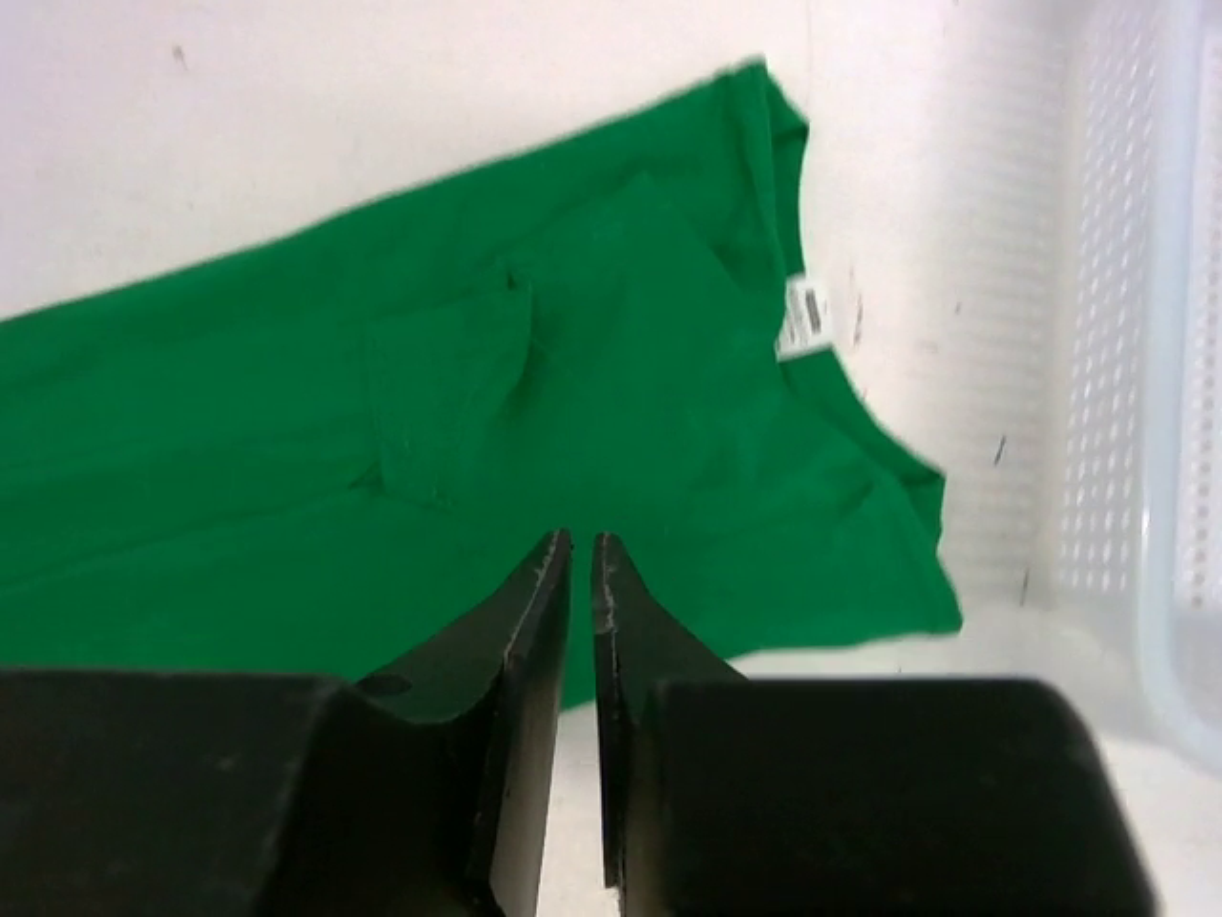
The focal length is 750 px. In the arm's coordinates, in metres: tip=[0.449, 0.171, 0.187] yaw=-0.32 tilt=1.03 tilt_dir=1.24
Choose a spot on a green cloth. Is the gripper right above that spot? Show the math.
Green cloth: at (281, 453)
Where the gripper would land: (588, 563)
Offset right in the image: about -0.127 m
Offset up in the image: about 0.042 m
Image right, in the arm's axes = (cos(yaw), sin(yaw)) = (cos(-0.32), sin(-0.32)) = (0.949, -0.315)
Image up, in the arm's axes = (-sin(yaw), cos(yaw)) = (0.315, 0.949)
Move = offset right * image right + offset up * image up = -0.127 * (0.949, -0.315) + 0.042 * (0.315, 0.949) = (-0.107, 0.080) m
Goal = tip + move = (0.449, 0.171) + (-0.107, 0.080) = (0.342, 0.251) m
Length of the move = sqrt((-0.107)^2 + 0.080^2) = 0.134 m
Lined up (within 0.02 m)? 0.134 >= 0.02, so no
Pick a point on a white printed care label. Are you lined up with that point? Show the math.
White printed care label: at (808, 316)
Where the gripper would land: (588, 563)
Offset right in the image: about 0.093 m
Offset up in the image: about 0.107 m
Image right, in the arm's axes = (cos(yaw), sin(yaw)) = (cos(-0.32), sin(-0.32)) = (0.949, -0.315)
Image up, in the arm's axes = (-sin(yaw), cos(yaw)) = (0.315, 0.949)
Move = offset right * image right + offset up * image up = 0.093 * (0.949, -0.315) + 0.107 * (0.315, 0.949) = (0.122, 0.072) m
Goal = tip + move = (0.449, 0.171) + (0.122, 0.072) = (0.571, 0.243) m
Length of the move = sqrt(0.122^2 + 0.072^2) = 0.142 m
Lined up (within 0.02 m)? 0.142 >= 0.02, so no
